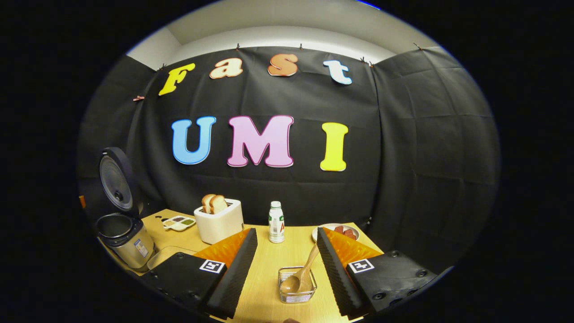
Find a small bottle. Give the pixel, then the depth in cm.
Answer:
[276, 222], 51.9 cm

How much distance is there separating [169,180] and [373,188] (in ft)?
4.545

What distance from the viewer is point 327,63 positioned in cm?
81.9

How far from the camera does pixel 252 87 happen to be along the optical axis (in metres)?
0.777

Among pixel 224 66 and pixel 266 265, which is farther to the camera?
pixel 224 66

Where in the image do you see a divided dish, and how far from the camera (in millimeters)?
(179, 222), 529 millimeters

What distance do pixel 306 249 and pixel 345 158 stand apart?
2.038 feet

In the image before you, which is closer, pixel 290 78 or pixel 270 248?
pixel 270 248

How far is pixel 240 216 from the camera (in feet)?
1.973

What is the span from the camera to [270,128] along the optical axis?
792 mm

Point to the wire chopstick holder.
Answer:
(297,296)

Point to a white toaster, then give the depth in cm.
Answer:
[219, 220], 44.0 cm

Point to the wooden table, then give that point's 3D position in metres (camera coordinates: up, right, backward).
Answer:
[273,264], at (-0.386, -0.044, -0.374)

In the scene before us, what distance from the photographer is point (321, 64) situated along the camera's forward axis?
0.815 m

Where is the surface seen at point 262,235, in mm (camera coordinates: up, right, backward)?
(-374, -112, -586)

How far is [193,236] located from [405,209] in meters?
1.189

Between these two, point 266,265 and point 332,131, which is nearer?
point 266,265

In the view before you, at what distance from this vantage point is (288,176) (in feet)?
2.643

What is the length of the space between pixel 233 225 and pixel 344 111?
963 mm

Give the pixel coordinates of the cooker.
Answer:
(125, 244)

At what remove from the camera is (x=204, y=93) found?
741mm

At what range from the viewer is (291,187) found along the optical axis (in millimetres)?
808

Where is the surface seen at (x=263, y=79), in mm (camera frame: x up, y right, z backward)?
(640, -153, -782)
